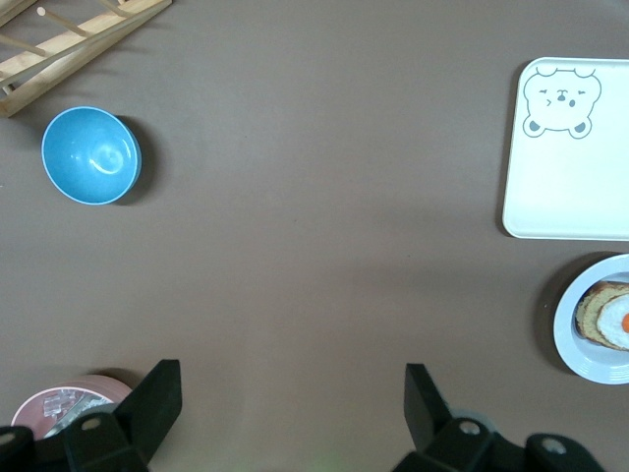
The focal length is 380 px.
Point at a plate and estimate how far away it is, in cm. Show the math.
Location: (566, 192)
Endpoints: (566, 58), (566, 238)
Apparent span = 238 − 58 = 180 px
Physical span ≈ 26.9 cm
Depth = focal length × physical span ÷ apparent span = 380 × 26.9 ÷ 180 = 56.8 cm
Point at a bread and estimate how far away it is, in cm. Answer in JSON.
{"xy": [603, 292], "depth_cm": 58.4}
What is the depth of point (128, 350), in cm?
63.8
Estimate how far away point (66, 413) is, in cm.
60.6
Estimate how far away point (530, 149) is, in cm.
57.7
